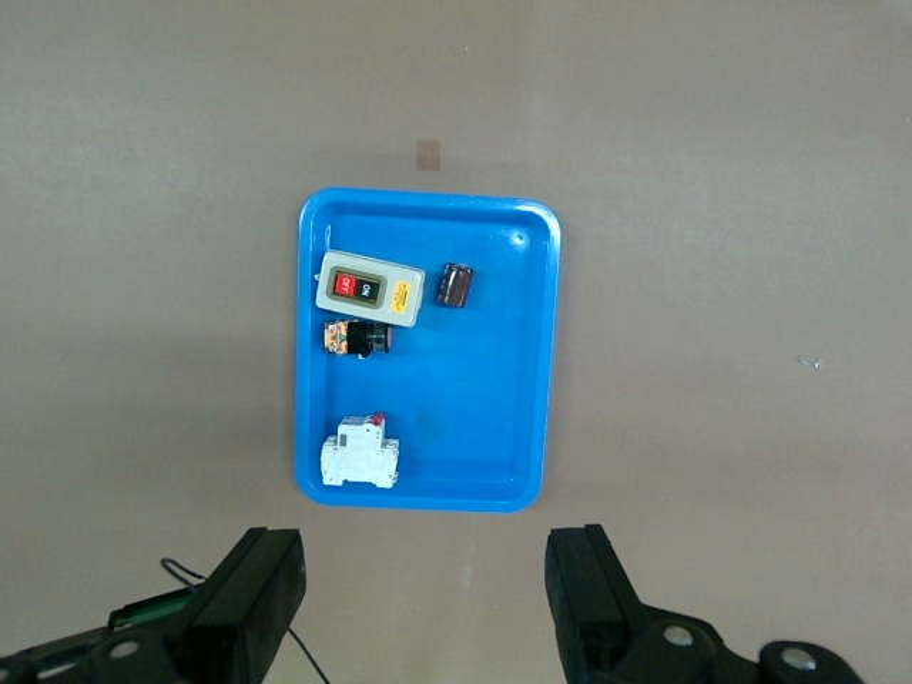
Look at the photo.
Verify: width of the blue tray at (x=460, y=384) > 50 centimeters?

Nope.

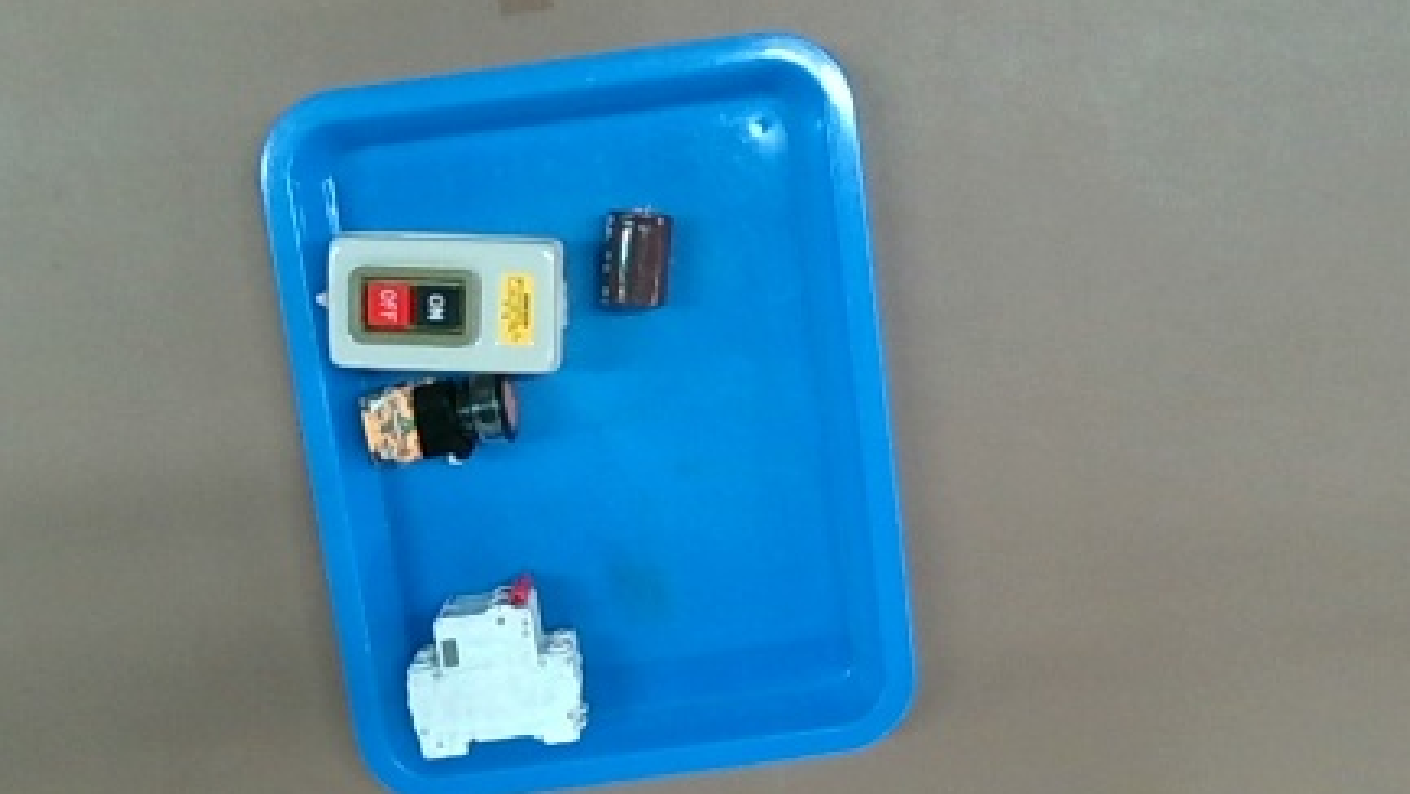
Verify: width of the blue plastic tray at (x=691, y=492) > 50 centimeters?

Nope.

